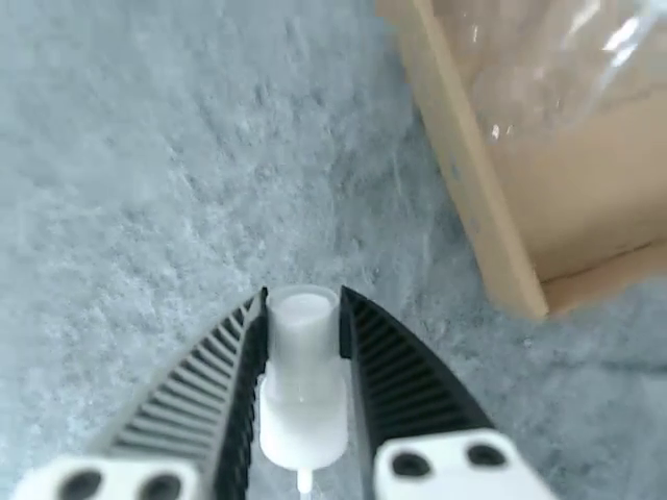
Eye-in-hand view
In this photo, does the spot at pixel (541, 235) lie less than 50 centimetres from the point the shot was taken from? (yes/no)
yes
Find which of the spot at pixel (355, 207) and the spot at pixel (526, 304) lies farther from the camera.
the spot at pixel (355, 207)
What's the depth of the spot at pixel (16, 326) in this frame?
21.2 centimetres
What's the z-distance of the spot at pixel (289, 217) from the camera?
20.1 centimetres
